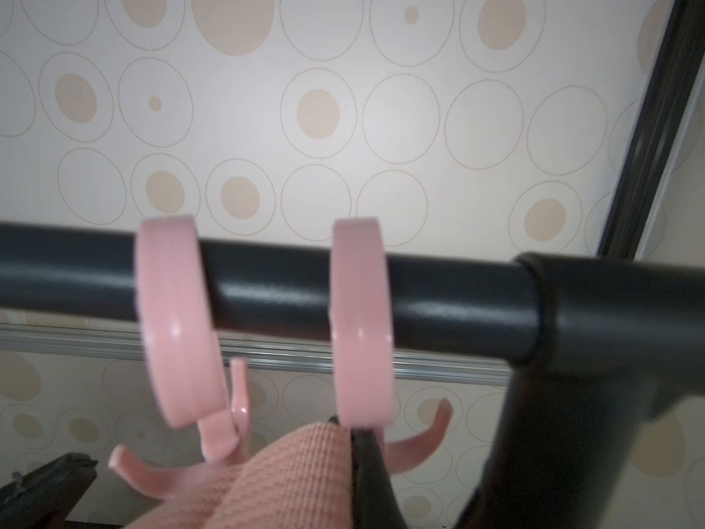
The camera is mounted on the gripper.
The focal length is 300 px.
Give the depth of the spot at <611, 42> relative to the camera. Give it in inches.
14 inches
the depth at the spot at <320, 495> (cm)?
6 centimetres
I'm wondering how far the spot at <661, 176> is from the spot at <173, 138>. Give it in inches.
25 inches
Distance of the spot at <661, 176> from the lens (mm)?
378 millimetres
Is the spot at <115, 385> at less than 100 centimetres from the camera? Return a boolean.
True
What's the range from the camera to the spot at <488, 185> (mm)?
418 millimetres
